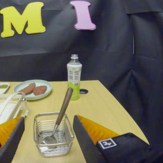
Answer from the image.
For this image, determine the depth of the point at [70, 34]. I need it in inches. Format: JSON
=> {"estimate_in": 25.3}
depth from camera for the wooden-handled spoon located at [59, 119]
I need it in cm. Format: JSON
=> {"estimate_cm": 21.9}
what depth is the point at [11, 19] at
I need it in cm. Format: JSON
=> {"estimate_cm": 48.6}
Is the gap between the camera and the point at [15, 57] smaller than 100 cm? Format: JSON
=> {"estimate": true}
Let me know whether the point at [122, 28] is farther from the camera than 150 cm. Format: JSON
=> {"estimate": false}
